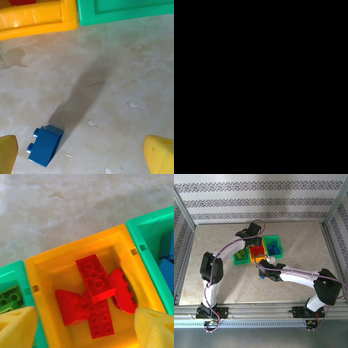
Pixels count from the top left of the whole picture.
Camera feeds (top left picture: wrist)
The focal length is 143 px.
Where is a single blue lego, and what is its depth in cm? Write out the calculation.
Pixel: (45, 145)
Edges: (36, 163), (52, 125)
Apparent span = sqrt((52 - 36)^2 + (163 - 125)^2) = 41 px
True span ≈ 3.9 cm
Distance from the camera = focal length * true span / apparent span = 143 * 3.9 / 41 = 13.6 cm
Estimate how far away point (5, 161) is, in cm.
8.0
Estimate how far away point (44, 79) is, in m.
0.175
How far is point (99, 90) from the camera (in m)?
0.169
